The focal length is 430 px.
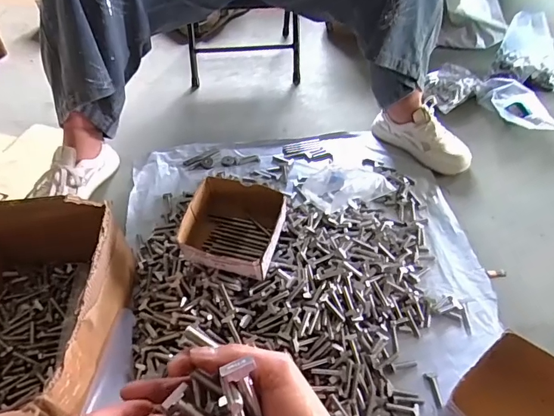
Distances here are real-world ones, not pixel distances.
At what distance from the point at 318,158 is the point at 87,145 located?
0.537 m

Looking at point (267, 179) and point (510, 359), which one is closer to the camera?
point (510, 359)

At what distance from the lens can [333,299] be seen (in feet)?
2.320

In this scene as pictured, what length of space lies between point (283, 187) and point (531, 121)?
66.4 centimetres

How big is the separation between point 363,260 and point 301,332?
0.191m

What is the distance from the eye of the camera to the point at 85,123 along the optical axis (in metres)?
0.906

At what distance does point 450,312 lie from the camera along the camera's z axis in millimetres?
783

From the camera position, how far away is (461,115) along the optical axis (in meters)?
1.246

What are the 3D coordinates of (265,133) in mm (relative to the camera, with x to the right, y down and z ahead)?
(-31, -200, 1138)

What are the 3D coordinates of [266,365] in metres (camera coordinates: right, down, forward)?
(-0.007, 0.099, 0.269)

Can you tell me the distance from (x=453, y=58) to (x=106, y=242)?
1369 millimetres

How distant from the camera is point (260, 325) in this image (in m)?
0.687

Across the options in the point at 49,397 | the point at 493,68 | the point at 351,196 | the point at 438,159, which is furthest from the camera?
the point at 493,68

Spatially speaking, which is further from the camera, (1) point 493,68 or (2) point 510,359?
(1) point 493,68

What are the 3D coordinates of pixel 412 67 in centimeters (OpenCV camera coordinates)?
(28.6, -29.7, 89.8)

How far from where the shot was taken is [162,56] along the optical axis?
1.395m

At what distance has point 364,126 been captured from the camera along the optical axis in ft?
3.919

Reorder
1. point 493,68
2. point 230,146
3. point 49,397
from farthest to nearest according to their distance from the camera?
point 493,68 > point 230,146 > point 49,397

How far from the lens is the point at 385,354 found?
73.2cm

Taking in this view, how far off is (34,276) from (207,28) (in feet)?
3.393

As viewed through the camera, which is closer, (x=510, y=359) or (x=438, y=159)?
(x=510, y=359)

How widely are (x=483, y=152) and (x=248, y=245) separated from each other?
2.444ft

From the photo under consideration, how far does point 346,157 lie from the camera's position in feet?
3.513
